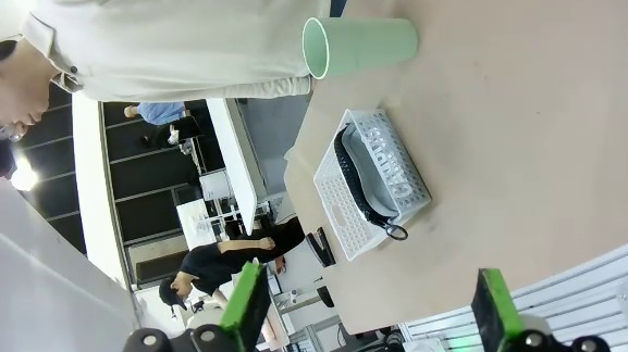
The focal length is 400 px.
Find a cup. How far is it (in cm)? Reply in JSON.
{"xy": [340, 46], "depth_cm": 47.0}
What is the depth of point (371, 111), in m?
0.65
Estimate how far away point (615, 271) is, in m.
0.41
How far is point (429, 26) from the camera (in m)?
0.52
